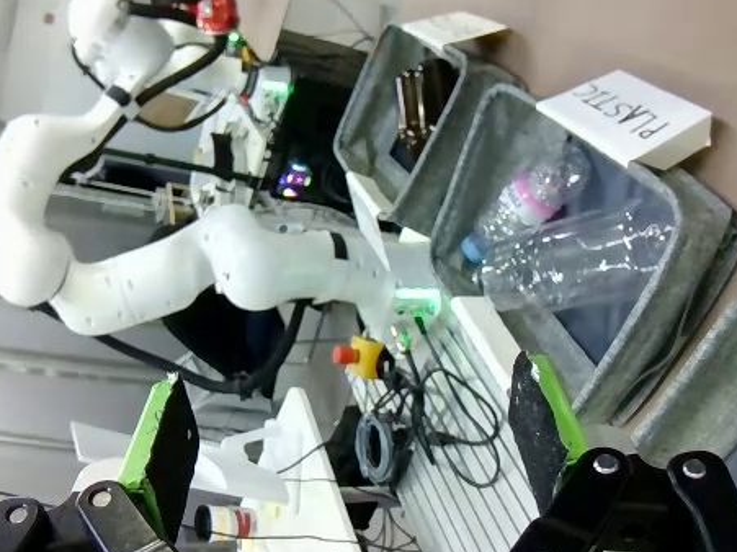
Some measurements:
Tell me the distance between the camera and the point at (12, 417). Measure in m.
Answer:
2.82
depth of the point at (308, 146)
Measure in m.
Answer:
2.13
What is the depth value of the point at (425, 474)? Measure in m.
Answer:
0.99
